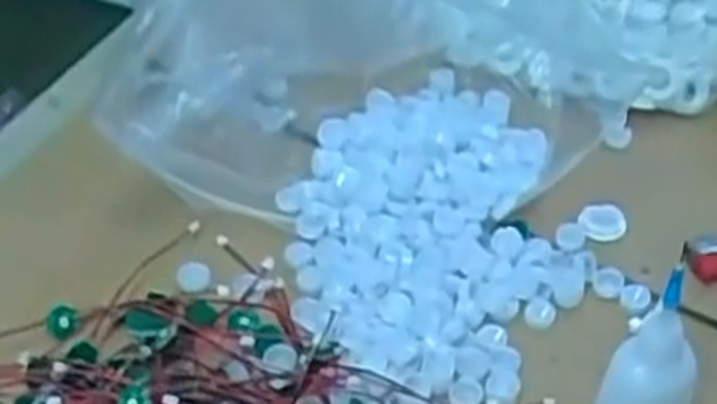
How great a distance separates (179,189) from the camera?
518 mm

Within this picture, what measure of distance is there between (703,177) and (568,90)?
85 millimetres

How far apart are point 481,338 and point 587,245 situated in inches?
3.00

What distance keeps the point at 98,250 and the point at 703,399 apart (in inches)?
11.17

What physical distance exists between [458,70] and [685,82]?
0.398ft

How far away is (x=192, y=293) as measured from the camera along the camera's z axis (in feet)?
1.614

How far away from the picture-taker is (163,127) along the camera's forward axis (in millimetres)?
518

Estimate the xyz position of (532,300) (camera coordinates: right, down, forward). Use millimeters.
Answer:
(78, 44, 488)

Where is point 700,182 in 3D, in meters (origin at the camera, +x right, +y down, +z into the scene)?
(0.175, -0.011, 0.551)

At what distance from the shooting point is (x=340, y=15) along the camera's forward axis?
561 mm

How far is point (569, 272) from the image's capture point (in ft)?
1.623

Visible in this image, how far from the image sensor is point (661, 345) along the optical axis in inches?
14.98

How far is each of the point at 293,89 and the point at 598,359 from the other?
219 mm

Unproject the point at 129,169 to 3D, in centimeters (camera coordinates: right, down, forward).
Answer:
(-10.3, -1.4, 52.2)

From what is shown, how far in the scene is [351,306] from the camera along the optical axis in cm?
47.7

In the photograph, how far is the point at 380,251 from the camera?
497 mm

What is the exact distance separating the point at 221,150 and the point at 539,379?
18.9 cm

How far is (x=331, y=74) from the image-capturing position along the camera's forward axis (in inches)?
22.25
